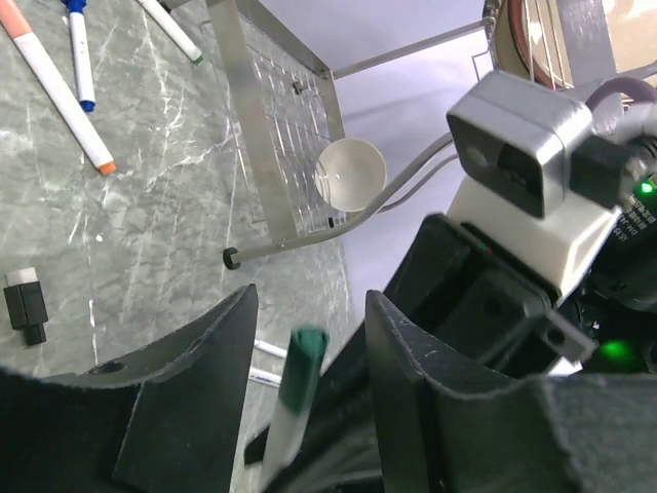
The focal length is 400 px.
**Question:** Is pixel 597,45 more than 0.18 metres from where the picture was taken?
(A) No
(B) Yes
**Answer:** (B) Yes

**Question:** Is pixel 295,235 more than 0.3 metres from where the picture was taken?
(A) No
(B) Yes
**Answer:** (B) Yes

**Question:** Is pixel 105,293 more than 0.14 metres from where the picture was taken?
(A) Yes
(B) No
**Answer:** (A) Yes

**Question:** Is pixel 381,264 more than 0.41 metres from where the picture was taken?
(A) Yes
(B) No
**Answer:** (A) Yes

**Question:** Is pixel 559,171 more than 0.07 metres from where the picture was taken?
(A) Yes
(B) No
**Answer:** (A) Yes

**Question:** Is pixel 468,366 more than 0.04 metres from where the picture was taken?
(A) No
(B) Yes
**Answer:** (B) Yes

